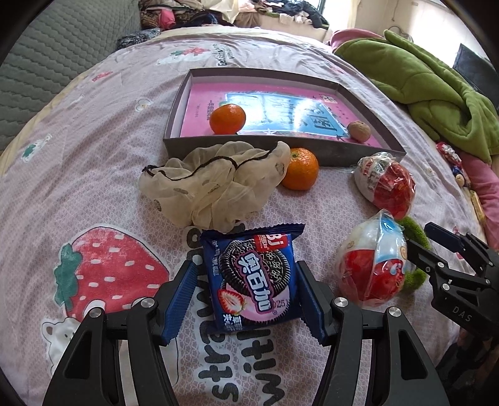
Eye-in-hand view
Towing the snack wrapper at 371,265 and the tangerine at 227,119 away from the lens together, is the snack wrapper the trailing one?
Yes
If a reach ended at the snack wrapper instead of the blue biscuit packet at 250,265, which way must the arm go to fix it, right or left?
Left
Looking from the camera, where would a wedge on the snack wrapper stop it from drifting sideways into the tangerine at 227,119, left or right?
Left
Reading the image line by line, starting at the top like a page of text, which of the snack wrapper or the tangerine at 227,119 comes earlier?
The tangerine
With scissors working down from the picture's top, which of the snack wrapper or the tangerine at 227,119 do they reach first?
The tangerine
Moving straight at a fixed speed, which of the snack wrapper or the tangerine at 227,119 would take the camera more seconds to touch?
The tangerine
